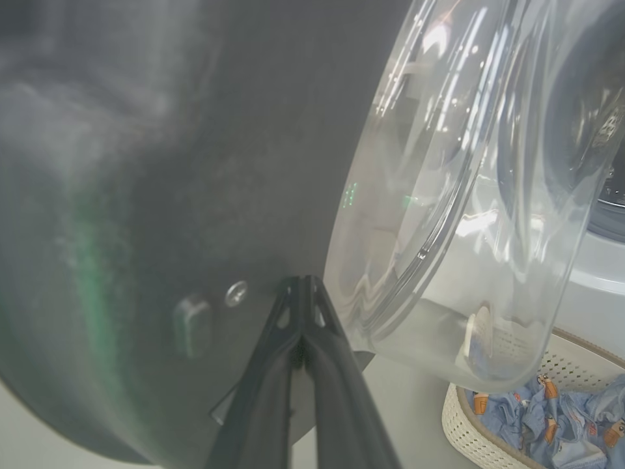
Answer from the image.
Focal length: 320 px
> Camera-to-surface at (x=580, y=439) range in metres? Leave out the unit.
0.441
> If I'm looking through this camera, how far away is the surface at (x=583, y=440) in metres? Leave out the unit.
0.440
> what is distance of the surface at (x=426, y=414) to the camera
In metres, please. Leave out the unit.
0.535
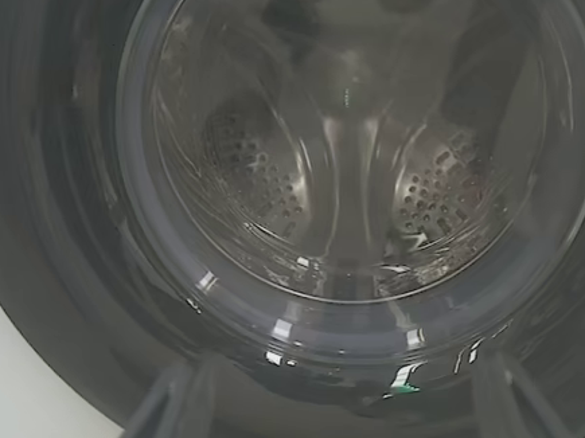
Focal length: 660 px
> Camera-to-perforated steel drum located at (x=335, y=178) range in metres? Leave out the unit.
0.449
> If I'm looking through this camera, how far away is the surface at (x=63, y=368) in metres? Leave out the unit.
0.436
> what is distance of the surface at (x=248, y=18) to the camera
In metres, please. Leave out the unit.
0.399
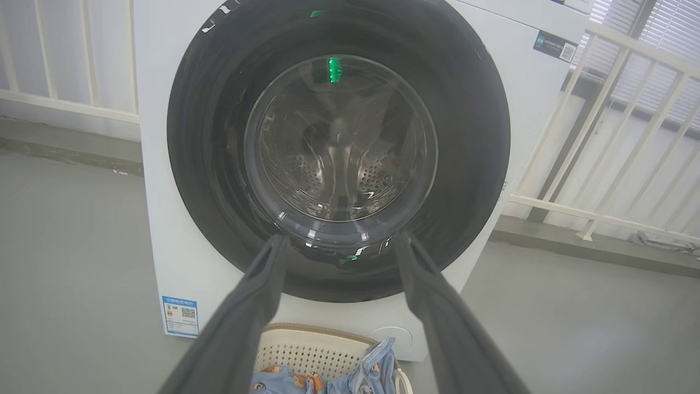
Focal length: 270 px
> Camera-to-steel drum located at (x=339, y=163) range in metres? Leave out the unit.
0.448
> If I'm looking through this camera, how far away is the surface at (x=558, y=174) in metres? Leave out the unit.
1.316
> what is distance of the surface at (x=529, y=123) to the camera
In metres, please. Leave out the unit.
0.395
